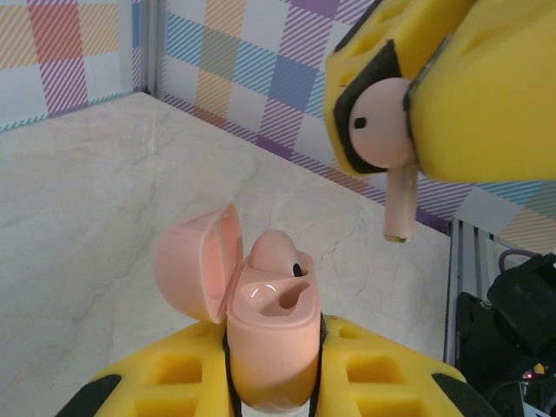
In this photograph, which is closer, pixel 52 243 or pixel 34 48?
pixel 52 243

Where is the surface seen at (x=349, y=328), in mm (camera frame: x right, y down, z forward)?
(18, 27, 78)

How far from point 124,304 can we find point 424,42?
0.37 metres

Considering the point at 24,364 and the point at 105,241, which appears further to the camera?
the point at 105,241

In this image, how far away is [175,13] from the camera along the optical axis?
718 millimetres

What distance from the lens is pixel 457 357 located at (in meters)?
0.40

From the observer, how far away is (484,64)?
45 mm

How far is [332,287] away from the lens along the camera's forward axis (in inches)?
17.59

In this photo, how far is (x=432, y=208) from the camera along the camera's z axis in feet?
2.22

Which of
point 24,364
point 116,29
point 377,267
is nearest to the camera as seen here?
point 24,364

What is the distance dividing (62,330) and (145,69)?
645 millimetres

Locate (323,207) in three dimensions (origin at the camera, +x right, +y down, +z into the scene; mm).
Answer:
(87, -4, 586)

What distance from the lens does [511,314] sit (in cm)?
33.6

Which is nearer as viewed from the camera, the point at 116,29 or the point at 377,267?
the point at 377,267

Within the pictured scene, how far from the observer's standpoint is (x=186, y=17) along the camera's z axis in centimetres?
71.3

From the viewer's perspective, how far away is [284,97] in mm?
704

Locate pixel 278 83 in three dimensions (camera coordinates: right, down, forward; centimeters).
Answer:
(1.1, -25.7, 69.5)

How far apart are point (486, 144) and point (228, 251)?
2.34 inches

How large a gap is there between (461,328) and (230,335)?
463 mm

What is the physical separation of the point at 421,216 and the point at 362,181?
13.9 cm

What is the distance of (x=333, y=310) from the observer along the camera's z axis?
16.41 inches

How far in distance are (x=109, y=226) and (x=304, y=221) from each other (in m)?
0.28

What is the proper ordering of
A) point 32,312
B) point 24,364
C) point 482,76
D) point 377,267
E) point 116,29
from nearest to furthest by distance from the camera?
point 482,76 < point 24,364 < point 32,312 < point 377,267 < point 116,29
